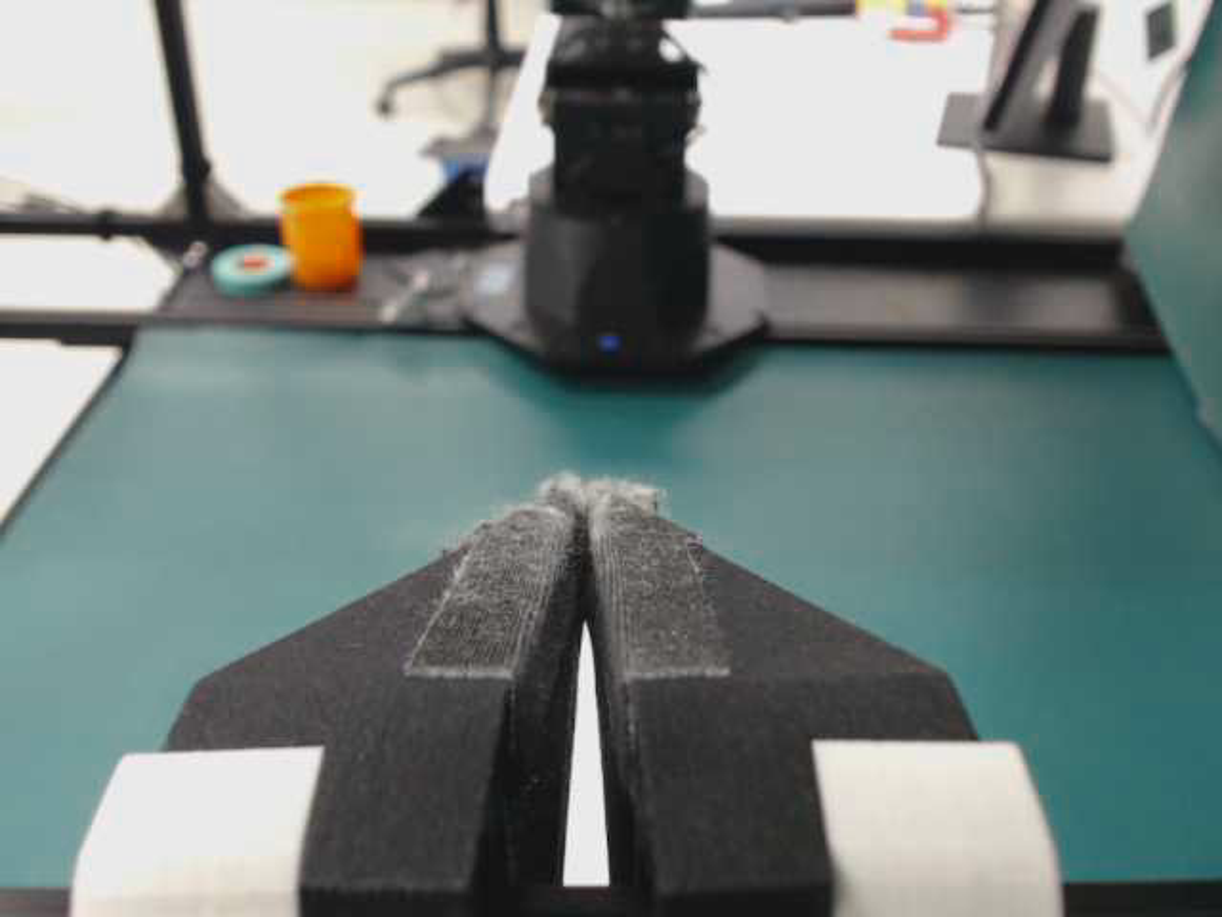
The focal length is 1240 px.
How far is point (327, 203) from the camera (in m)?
0.889
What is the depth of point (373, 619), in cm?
10.5
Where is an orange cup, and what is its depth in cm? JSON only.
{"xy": [319, 230], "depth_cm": 84.4}
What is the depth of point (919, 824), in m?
0.078
